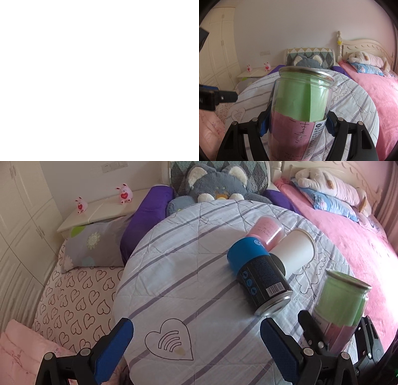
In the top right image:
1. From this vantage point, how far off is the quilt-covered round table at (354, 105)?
Roughly 17.8cm from the viewpoint.
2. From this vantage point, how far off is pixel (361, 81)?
Roughly 54.8cm from the viewpoint.
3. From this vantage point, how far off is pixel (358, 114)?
Roughly 14.8cm from the viewpoint.
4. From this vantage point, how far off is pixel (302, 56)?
Roughly 94.5cm from the viewpoint.
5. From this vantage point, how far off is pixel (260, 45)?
Roughly 122.7cm from the viewpoint.
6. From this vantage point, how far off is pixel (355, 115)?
Roughly 14.8cm from the viewpoint.
